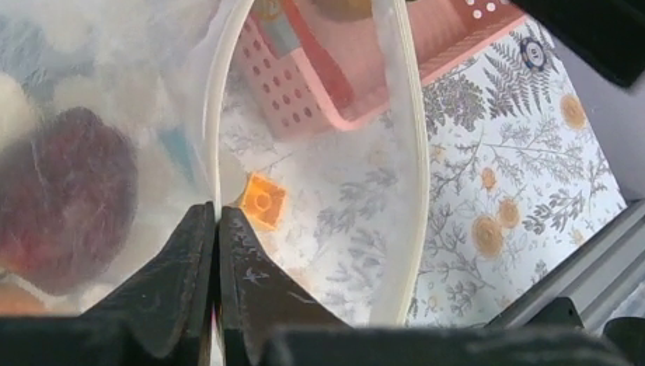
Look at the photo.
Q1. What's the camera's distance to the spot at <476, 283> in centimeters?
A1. 57.0 cm

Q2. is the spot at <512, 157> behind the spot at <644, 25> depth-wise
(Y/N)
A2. Y

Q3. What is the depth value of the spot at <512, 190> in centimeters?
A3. 62.6 cm

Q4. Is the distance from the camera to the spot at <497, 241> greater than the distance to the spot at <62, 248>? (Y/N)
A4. Y

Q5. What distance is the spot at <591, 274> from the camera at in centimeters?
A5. 66.9 cm

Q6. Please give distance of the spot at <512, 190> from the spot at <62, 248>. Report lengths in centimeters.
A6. 51.6 cm

